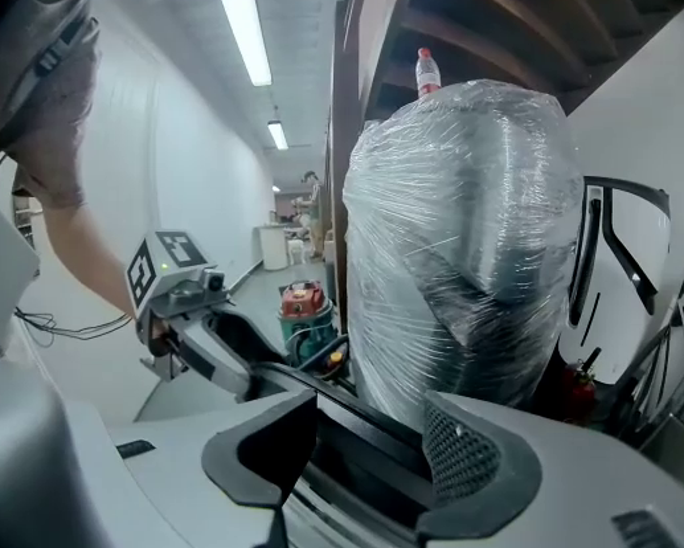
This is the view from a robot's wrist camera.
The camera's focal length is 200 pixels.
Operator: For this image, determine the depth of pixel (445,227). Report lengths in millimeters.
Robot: Pixel (445,227) lies at roughly 312 millimeters from the camera.
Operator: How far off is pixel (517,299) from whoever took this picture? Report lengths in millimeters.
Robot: In camera coordinates, pixel (517,299) has a depth of 273 millimeters.
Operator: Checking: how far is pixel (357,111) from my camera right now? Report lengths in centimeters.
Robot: From the viewpoint of this photo, pixel (357,111) is 97.2 centimeters away.
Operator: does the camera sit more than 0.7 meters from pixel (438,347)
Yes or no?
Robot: No.
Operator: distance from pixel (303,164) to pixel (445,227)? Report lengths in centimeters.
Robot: Straight-line distance, pixel (303,164) to pixel (445,227): 546.9 centimeters.
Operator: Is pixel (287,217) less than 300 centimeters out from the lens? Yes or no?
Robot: No.
